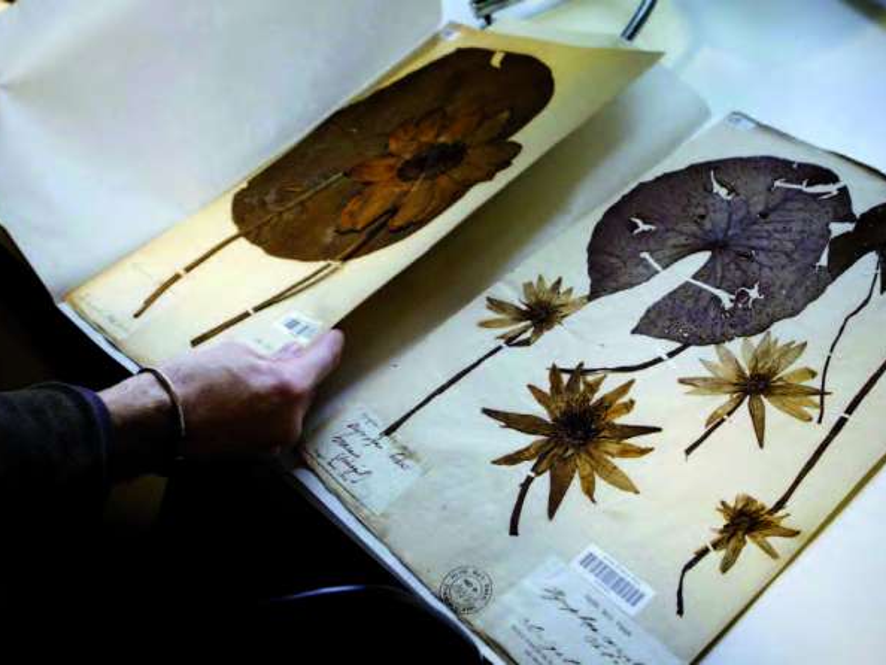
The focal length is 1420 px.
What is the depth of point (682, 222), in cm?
100.5
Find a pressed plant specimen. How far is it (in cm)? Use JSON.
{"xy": [382, 167], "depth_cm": 107.3}
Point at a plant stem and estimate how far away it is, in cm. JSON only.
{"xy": [859, 400], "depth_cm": 87.5}
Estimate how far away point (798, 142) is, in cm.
104.9
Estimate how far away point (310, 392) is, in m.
0.933
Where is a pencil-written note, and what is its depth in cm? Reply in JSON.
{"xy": [364, 458], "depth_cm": 90.3}
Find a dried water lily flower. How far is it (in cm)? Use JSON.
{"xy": [573, 437], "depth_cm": 89.3}
